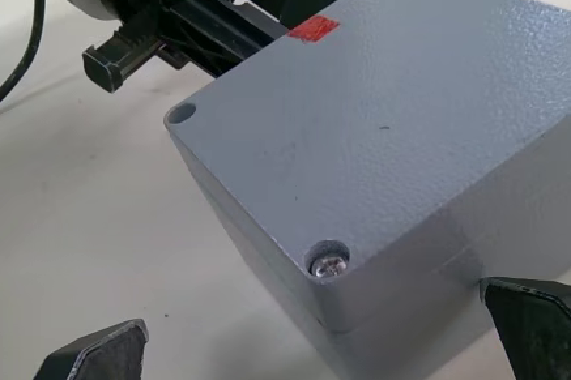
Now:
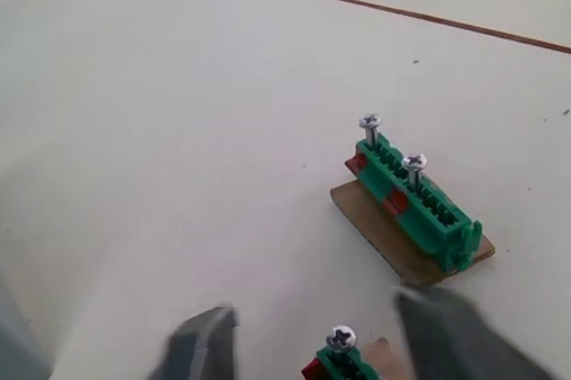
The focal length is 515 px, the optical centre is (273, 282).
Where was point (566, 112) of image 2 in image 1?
out of view
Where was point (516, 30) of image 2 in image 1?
out of view
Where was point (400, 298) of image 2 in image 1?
on the gripper
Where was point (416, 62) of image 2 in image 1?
out of view
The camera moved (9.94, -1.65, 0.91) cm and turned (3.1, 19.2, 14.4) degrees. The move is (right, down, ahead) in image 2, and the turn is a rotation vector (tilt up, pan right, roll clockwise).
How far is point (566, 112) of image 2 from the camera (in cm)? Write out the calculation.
In image 1: out of view, so can't triangulate
Depth by eye ≈ 17.1 cm
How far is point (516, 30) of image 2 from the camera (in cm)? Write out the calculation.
In image 1: out of view, so can't triangulate
Depth by eye ≈ 20.4 cm
